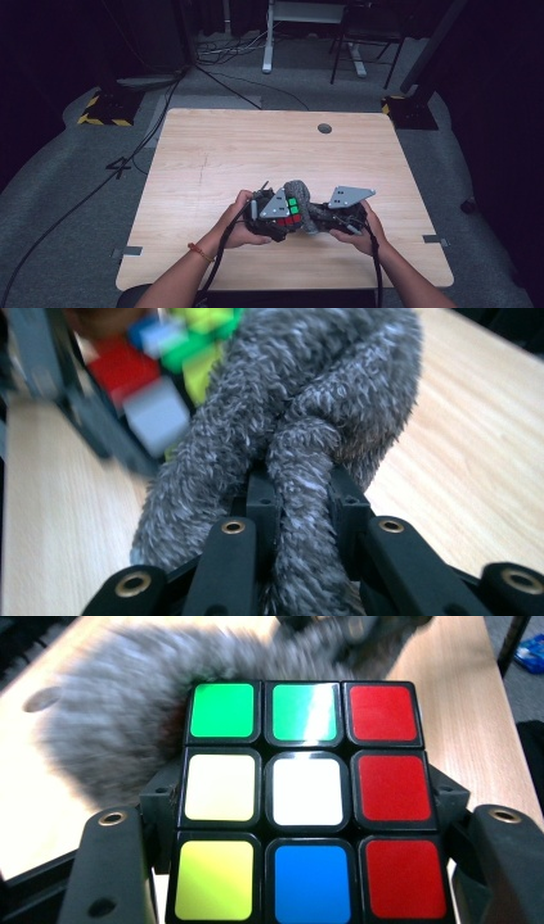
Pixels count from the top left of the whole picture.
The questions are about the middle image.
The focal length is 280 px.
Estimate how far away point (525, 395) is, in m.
0.323
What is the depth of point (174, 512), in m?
0.088
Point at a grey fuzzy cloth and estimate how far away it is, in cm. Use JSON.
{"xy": [308, 404], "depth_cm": 8.8}
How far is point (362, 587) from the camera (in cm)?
7.1
